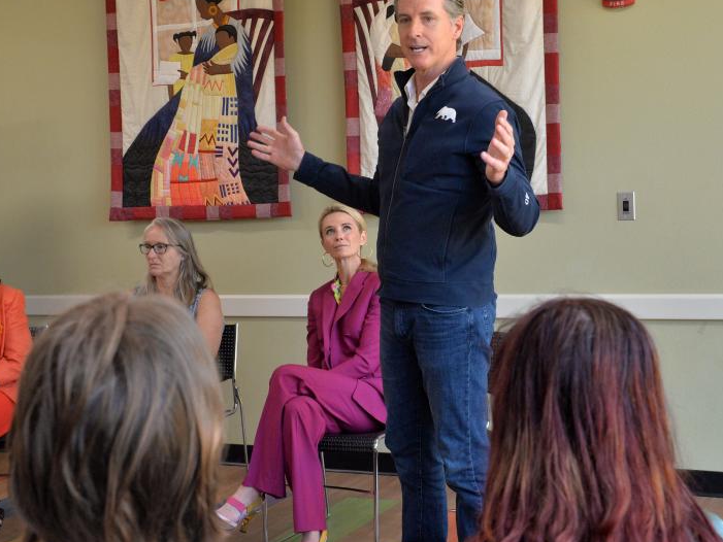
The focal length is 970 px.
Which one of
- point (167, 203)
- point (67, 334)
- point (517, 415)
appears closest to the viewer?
point (67, 334)

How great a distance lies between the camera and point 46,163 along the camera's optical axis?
201 inches

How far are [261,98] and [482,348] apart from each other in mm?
2399

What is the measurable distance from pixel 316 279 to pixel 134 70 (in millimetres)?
1393

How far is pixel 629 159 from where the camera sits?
396 centimetres

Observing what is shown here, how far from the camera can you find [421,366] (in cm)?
253

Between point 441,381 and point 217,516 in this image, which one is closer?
point 217,516

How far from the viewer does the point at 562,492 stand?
41.2 inches

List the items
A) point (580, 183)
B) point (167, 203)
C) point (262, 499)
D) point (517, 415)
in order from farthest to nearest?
point (167, 203)
point (580, 183)
point (262, 499)
point (517, 415)

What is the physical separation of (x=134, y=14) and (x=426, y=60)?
269cm

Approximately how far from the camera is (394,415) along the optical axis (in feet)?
8.78

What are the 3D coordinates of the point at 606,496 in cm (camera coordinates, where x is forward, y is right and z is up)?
(105, 27, -25)

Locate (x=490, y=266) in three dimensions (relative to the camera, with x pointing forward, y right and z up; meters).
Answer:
(2.56, 0.34, 0.01)

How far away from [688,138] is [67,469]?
3433 mm

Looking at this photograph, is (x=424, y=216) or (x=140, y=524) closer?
(x=140, y=524)

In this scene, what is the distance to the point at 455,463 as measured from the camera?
250cm

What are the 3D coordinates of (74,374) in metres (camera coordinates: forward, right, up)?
(0.90, -0.26, -0.09)

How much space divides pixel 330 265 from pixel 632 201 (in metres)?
1.31

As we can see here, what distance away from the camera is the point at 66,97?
16.5ft

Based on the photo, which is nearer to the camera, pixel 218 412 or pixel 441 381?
pixel 218 412

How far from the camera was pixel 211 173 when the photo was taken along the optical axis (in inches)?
185

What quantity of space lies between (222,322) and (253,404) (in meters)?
0.97

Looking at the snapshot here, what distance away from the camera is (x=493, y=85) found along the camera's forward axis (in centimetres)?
411
